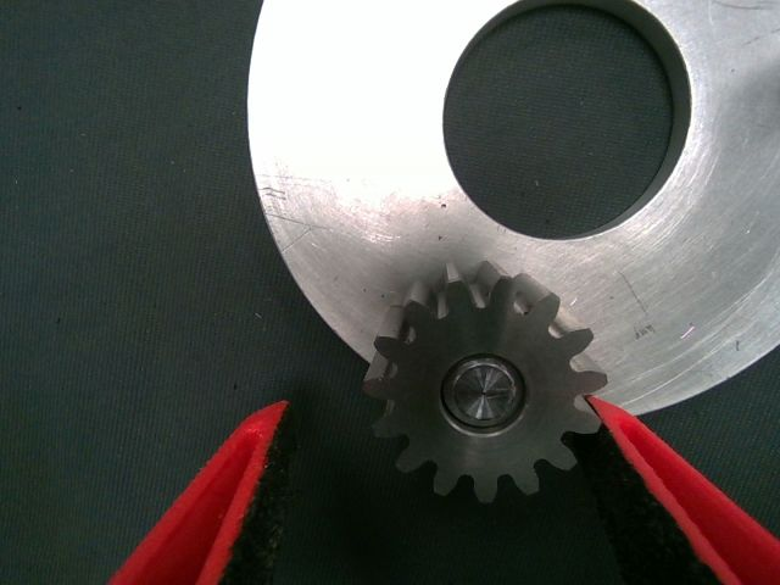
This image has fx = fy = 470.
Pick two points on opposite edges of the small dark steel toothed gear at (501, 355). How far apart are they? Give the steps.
Physical span ≈ 3.9 cm
Edge pixels: (434, 461), (545, 289)
Span in pixels = √((545 − 434)² + (461 − 289)²) = 205 px
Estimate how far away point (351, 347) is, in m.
0.114
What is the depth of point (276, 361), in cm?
12.1
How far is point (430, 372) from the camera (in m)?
0.083
